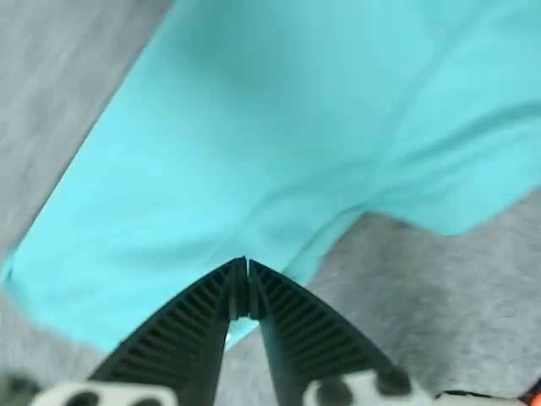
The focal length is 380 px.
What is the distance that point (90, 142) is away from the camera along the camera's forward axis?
0.717 ft

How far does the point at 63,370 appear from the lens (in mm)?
267

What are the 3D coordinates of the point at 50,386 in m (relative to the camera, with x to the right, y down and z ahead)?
(-0.156, 0.130, 0.272)

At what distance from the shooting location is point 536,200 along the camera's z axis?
213 millimetres

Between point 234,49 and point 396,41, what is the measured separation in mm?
83

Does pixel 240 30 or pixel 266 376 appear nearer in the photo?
pixel 240 30

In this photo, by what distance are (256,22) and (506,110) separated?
13.8cm

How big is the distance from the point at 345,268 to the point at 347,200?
0.144 feet

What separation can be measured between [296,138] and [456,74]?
88 millimetres

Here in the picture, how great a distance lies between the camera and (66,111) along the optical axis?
0.715ft

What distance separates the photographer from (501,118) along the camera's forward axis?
0.663 feet

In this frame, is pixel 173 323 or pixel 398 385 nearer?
pixel 398 385

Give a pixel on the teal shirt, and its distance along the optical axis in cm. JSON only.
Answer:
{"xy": [279, 144], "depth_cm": 21.0}

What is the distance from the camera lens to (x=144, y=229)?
9.03 inches

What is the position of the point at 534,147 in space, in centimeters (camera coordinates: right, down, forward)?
(14.2, -3.0, 20.5)

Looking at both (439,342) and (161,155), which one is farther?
(439,342)

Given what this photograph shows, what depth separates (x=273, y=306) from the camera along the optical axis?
0.107 metres

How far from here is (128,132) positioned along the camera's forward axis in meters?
0.214
